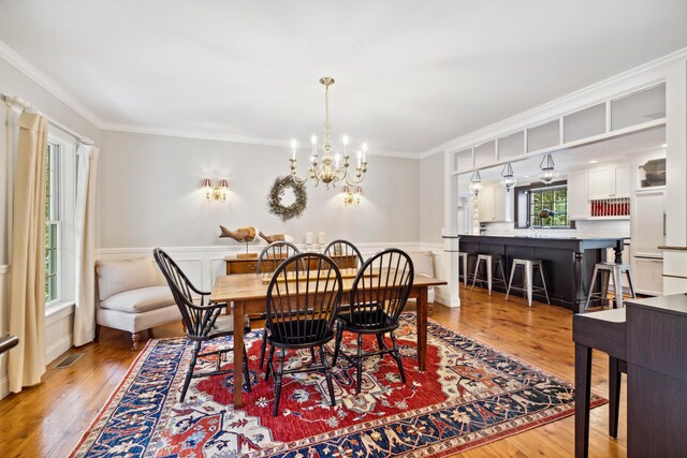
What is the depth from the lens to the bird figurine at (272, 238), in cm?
456.6
